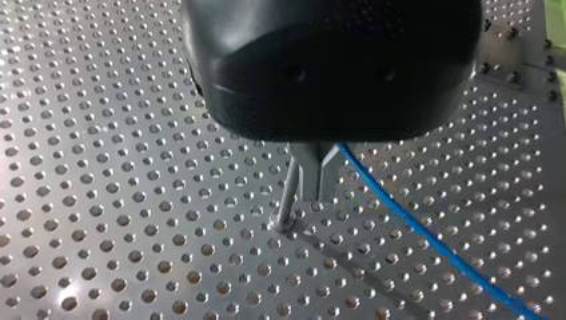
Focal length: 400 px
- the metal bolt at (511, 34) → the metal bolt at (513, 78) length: 0.081 meters
